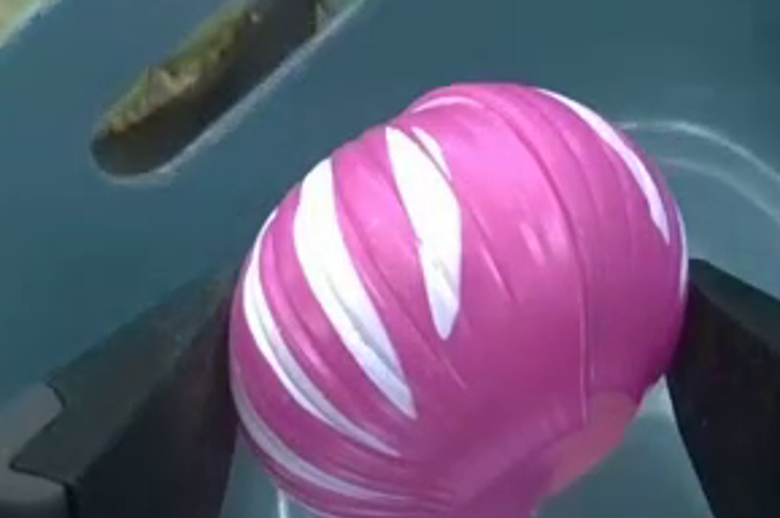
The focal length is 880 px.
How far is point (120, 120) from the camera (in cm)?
15.4
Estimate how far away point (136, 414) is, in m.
0.070
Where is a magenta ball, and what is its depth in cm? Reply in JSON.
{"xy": [457, 303], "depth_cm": 7.9}
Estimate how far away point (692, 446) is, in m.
0.096
